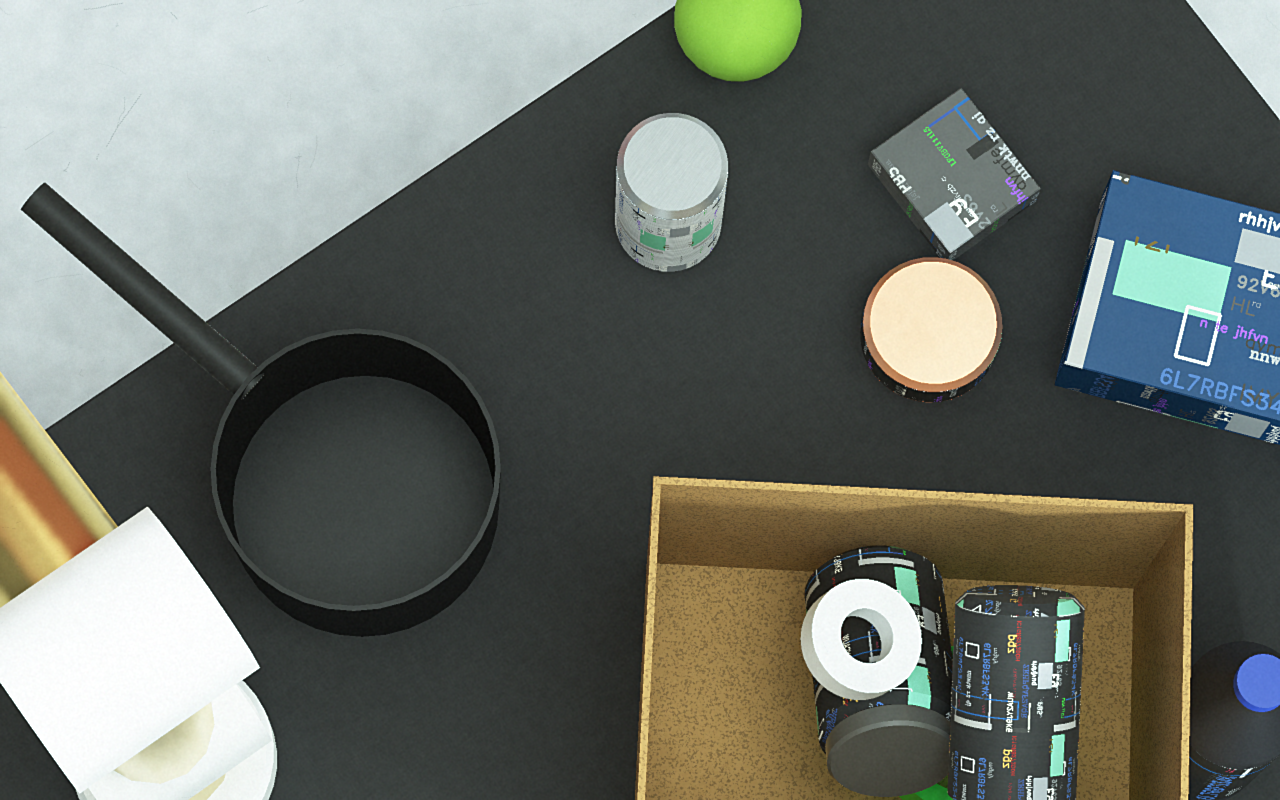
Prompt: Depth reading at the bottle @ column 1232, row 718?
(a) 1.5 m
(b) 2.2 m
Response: b

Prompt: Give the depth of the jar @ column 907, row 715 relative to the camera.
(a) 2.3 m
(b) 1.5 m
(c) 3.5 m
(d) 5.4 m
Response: a

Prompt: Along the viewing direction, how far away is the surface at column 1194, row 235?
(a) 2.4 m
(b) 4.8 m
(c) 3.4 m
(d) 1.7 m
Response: a

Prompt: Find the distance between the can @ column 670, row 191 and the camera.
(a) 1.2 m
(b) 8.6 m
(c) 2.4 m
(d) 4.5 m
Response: c

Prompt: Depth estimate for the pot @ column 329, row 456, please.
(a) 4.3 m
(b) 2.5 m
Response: b

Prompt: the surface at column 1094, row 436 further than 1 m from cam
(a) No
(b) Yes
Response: b

